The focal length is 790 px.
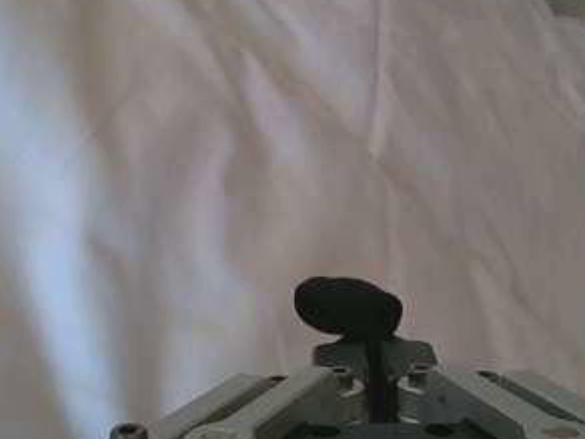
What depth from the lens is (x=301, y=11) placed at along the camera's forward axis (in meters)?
0.475

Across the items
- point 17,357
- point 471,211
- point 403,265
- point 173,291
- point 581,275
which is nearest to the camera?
point 17,357

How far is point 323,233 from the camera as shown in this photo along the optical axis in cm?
34.0

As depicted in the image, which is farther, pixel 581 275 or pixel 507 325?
pixel 581 275

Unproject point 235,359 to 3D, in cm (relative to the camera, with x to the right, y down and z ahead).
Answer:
(-1.9, 4.8, 27.4)

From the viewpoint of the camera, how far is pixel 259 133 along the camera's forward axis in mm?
349

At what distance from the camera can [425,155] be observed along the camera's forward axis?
488mm

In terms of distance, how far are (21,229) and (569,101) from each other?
2.897 feet

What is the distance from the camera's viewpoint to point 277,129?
0.361m

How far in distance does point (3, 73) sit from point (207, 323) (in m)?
0.107

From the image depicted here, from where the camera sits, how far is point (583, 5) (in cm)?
359.5

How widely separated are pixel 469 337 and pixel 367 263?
78mm

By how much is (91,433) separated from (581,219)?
0.596 metres

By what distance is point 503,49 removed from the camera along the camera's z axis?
2.854 ft

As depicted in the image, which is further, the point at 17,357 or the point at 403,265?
the point at 403,265

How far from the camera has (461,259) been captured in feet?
1.501

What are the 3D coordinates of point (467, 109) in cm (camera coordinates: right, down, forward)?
(14.1, -8.8, 62.6)

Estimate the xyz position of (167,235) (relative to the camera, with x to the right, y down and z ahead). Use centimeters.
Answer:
(-4.4, 0.5, 28.2)

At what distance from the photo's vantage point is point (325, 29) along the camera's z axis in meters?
0.483

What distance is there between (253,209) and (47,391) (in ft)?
0.401

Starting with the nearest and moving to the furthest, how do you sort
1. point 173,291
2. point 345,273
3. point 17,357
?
point 17,357 < point 173,291 < point 345,273

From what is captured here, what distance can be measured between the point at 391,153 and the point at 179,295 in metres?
0.209

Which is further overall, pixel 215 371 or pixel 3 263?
pixel 215 371
